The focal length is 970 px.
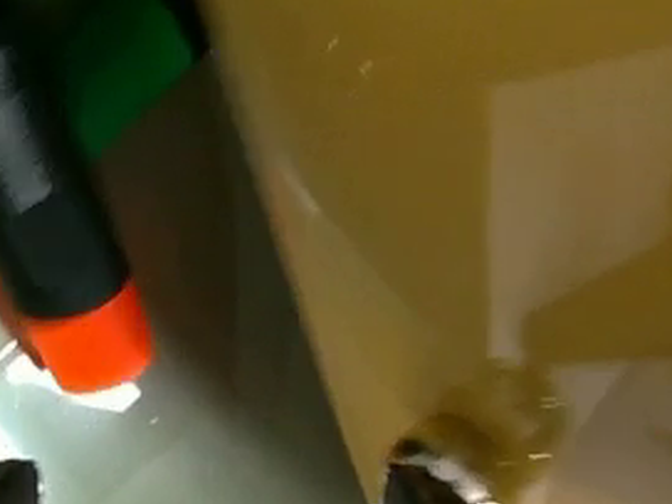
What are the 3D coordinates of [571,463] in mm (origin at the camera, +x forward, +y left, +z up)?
(141, -34, -31)

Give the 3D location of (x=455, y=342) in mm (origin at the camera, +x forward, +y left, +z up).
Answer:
(144, -17, -13)

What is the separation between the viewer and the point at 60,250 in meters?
0.20

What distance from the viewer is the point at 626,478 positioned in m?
0.14

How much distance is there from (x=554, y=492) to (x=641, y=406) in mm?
28

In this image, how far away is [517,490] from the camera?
154mm

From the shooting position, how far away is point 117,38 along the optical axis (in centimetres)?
20.2

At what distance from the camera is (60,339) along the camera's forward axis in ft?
0.70

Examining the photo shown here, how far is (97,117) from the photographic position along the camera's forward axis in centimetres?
20.1

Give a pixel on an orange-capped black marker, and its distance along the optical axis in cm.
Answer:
(43, 231), 19.3 cm

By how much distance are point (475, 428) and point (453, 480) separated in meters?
0.01

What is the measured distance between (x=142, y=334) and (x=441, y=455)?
0.328ft

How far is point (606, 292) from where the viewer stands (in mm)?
120

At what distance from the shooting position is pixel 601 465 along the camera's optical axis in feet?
0.45

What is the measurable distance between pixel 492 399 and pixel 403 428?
0.086ft

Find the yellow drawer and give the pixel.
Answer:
[581, 119]
